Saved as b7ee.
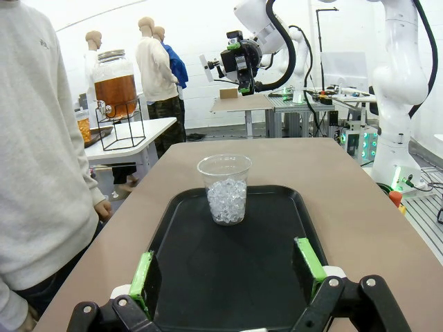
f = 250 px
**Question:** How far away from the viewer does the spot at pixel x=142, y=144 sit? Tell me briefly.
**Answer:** 35.6 inches or so.

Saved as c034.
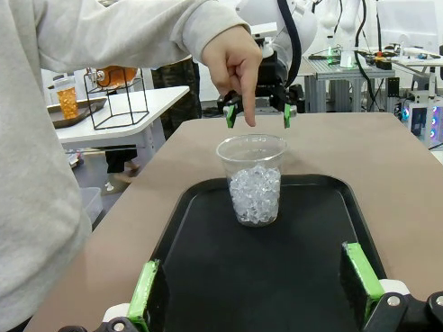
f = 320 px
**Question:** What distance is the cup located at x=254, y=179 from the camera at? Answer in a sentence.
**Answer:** It's 15.8 inches away.

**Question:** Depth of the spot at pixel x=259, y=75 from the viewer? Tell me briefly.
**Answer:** Looks like 21.8 inches.

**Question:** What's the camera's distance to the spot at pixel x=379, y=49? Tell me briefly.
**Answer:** 100.7 inches from the camera.

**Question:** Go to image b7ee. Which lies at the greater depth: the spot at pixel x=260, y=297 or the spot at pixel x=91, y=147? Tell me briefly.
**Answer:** The spot at pixel x=91, y=147.

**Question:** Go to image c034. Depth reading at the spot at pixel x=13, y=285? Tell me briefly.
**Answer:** Somewhere near 13.4 inches.

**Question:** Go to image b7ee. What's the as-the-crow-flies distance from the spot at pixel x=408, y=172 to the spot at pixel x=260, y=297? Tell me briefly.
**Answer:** Just about 26.4 inches.

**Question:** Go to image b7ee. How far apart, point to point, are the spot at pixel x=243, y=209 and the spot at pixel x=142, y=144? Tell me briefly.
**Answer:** About 24.0 inches.

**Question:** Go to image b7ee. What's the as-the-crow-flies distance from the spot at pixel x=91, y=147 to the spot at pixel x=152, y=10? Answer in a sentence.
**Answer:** The distance is about 134.1 inches.

